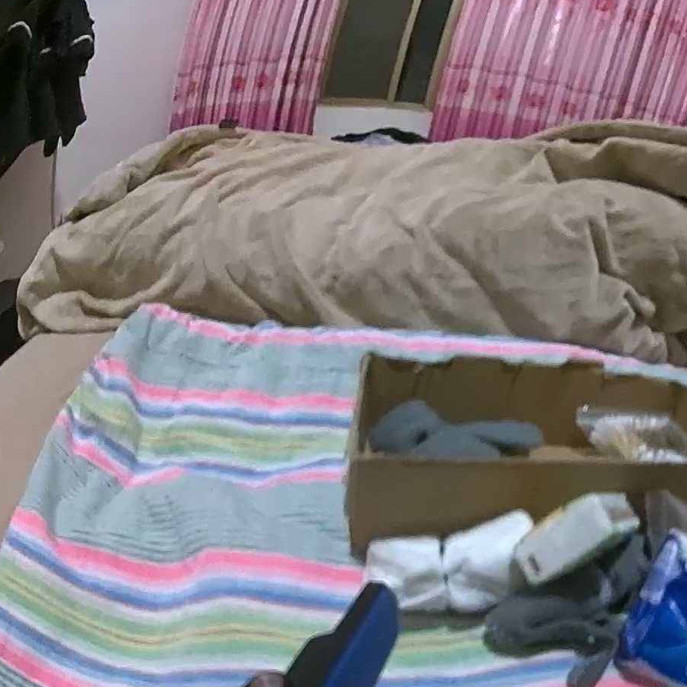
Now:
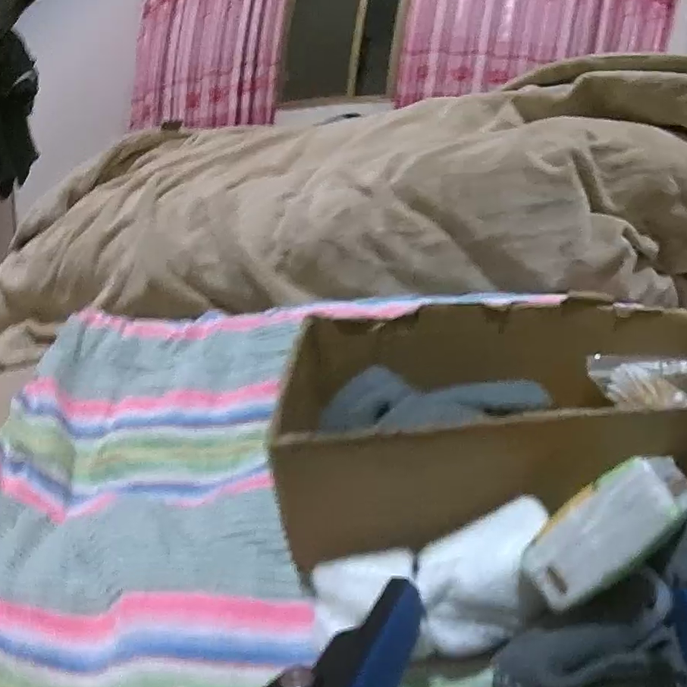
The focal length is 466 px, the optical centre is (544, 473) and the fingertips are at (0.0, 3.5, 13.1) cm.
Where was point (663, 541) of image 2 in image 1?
[605, 549]
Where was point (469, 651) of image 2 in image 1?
[471, 609]
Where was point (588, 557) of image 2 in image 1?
[554, 553]
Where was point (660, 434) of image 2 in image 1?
[616, 478]
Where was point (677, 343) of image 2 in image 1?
[651, 403]
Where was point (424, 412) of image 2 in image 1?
[454, 443]
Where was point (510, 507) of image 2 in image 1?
[508, 516]
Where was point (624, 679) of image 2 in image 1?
[573, 640]
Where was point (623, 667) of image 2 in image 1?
[573, 630]
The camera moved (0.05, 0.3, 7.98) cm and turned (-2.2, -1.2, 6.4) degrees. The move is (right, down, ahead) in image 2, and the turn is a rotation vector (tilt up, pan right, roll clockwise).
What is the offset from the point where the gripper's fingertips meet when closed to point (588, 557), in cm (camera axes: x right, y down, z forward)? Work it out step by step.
In image 1: (554, 553)
Lens distortion: too large to triangulate
Estimated depth ≈ 12.2 cm
Right of the camera = (x - centre x) × depth / focal length = (588 - 544) × 12.2 / 466 = 1.2 cm
Down from the camera = (y - centre y) × depth / focal length = (557 - 473) × 12.2 / 466 = 2.2 cm
From the fingertips = (right, down, depth) - fingertips = (1.2, 2.2, 12.2) - (0.0, 3.5, 13.1) = (1.2, -1.3, -0.9) cm
Between the fingers? maybe
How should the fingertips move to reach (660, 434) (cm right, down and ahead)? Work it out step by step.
In image 1: (616, 478)
Lens distortion: small
With the camera's turn undone = (616, 478) rotated by (2.2, 1.2, -6.4) degrees = (625, 451)
Shift in x = 625 - 660 = -35 px
Pixels from centre = 625 - 544 = 81 px
Depth = (focal length × move right - pixels from centre × move ahead) / shift = (466 × 0.05 - 81 × 7.98) / (-35) = (23.3 - 646.38) / (-35) = -623.08 / (-35) = 17.8 cm
Right of the camera = (x - centre x) × depth / focal length = (660 - 544) × 17.8 / 466 = 4.4 cm
Down from the camera = (y - centre y) × depth / focal length = (434 - 473) × 17.8 / 466 = -1.5 cm
From the fingertips = (right, down, depth) - fingertips = (4.4, -1.5, 17.8) - (0.0, 3.5, 13.1) = (4.4, -5.0, 4.7) cm
Between the fingers? no
